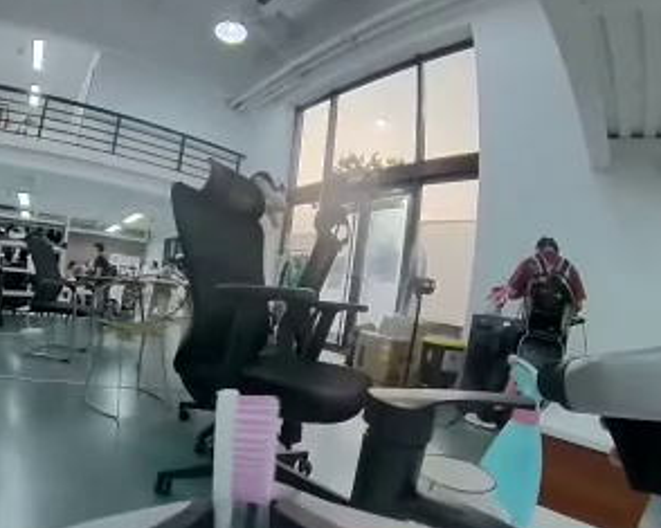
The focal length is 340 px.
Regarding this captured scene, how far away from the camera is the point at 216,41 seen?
17.437ft

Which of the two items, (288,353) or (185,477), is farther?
(288,353)

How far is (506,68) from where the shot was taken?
367.0 cm

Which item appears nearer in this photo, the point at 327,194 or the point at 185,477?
the point at 185,477

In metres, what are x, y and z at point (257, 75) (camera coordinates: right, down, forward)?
(-1.200, -3.606, 6.161)

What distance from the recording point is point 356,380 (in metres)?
1.019

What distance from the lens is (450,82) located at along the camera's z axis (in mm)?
4451

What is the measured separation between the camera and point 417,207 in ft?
14.856

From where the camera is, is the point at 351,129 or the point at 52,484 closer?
the point at 52,484

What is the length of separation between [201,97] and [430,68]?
12.919 ft

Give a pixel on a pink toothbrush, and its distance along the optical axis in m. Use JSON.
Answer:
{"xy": [228, 495], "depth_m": 0.079}

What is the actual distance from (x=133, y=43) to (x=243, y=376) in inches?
246.90

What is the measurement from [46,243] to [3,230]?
9.329 ft

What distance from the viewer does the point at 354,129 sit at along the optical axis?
17.855 feet

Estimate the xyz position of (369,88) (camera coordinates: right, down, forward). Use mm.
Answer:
(692, -2743, 5382)

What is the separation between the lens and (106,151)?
4600mm

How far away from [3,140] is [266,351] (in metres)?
5.128

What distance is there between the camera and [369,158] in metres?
5.140
